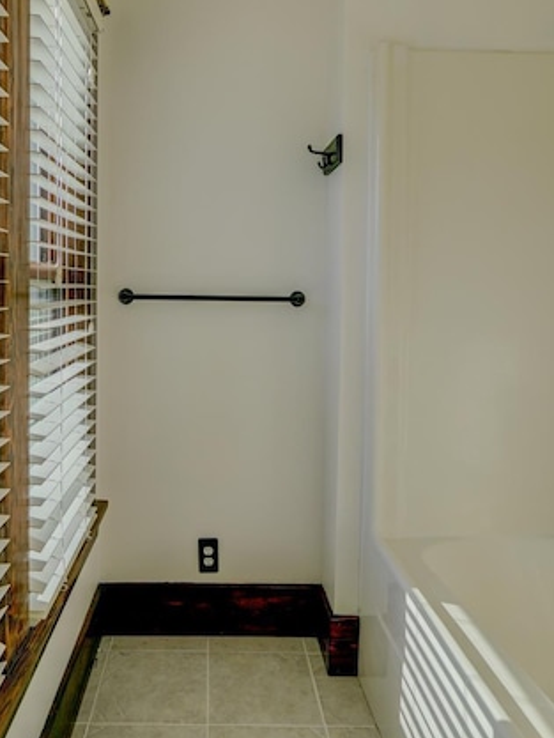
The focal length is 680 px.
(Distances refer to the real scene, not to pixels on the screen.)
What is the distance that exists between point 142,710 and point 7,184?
4.95 ft

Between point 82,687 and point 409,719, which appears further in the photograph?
point 82,687

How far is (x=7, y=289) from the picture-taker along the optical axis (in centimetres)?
117

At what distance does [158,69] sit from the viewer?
7.11 feet

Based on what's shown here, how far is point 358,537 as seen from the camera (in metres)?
2.19

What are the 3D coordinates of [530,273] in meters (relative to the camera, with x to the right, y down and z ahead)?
(0.76, -0.30, 2.09)

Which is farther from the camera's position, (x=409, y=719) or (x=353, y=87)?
(x=353, y=87)

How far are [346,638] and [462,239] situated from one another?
1.27m

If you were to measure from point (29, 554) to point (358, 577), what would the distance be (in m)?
1.15

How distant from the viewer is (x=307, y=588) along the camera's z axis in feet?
7.89

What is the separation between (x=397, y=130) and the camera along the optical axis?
1.95 meters

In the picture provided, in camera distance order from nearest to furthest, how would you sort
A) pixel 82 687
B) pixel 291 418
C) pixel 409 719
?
pixel 409 719 → pixel 82 687 → pixel 291 418

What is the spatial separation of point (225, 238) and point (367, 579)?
116 cm

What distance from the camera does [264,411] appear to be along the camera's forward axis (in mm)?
2344

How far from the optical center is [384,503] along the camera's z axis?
208 cm

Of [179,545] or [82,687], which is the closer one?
[82,687]

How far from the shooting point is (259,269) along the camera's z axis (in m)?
2.28

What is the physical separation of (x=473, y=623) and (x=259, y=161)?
1503 millimetres

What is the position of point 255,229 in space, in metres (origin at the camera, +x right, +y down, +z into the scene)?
(-0.08, -0.48, 2.27)

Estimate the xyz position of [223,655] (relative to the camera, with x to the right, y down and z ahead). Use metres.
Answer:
(-0.18, 0.91, 2.27)

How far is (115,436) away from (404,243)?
3.76 feet

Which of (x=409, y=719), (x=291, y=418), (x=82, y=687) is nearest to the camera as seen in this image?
(x=409, y=719)

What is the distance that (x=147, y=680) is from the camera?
210 centimetres
